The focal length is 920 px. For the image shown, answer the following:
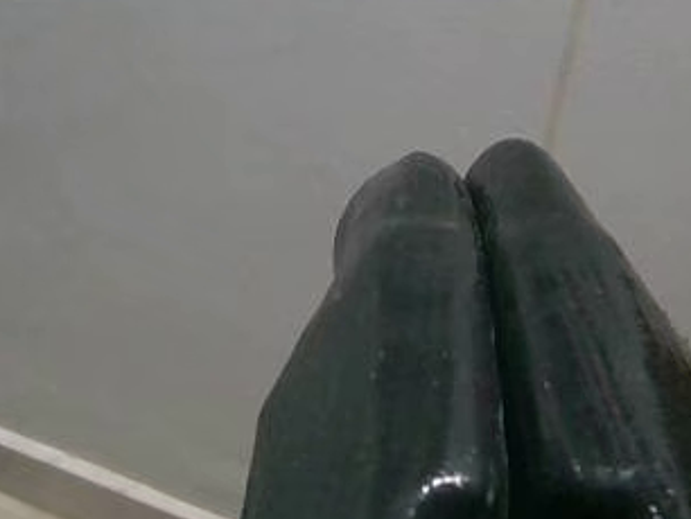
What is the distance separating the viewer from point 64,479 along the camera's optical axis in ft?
3.460

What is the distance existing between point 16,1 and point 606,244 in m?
0.820

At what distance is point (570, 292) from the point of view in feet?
0.227

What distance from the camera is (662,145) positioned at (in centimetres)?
66.2

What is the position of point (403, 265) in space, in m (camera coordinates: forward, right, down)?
(0.070, 0.004, 0.000)

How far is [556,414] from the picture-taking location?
0.062 m

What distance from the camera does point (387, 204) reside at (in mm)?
80

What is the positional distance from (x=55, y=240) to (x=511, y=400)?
89.1 cm

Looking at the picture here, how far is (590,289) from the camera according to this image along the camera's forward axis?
7.0cm

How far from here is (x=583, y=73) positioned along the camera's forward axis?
0.654 metres

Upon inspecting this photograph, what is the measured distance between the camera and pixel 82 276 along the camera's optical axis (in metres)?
0.915

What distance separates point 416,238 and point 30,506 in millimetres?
1118

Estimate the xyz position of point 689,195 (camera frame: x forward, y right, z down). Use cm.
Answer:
(67.3, 25.6, -4.8)

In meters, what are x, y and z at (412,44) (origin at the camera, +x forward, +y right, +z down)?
(0.687, 0.051, -0.166)

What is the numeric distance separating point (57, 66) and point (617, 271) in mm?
812

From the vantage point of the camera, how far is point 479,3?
653 millimetres
